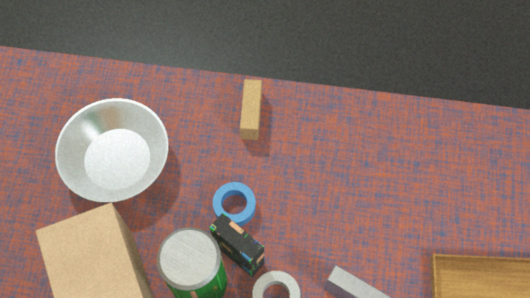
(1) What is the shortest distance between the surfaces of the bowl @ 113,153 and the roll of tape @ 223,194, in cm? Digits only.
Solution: 7.1
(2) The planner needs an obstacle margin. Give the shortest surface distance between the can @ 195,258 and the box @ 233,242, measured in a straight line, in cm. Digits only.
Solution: 1.2
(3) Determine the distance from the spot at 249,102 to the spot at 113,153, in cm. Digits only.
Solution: 18.8
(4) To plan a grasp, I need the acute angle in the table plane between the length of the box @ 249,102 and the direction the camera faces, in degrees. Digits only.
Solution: 5
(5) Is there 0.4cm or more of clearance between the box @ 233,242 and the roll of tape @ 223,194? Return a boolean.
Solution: True
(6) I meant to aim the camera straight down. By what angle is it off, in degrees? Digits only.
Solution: 23
